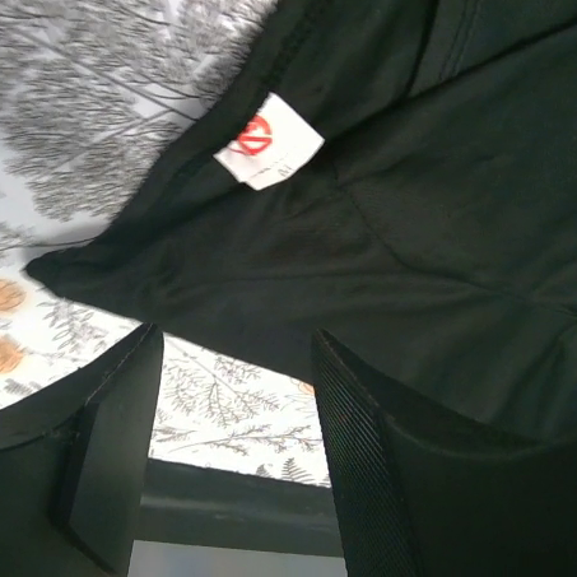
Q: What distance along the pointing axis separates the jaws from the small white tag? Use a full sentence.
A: Looking down the gripper's axis, the fingertips are behind the small white tag by 53 mm.
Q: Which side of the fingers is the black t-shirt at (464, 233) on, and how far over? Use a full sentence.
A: The arm's lateral step to align the jaws with the black t-shirt is 96 mm right.
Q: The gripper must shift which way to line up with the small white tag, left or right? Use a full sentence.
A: To center on the small white tag, the arm must translate right.
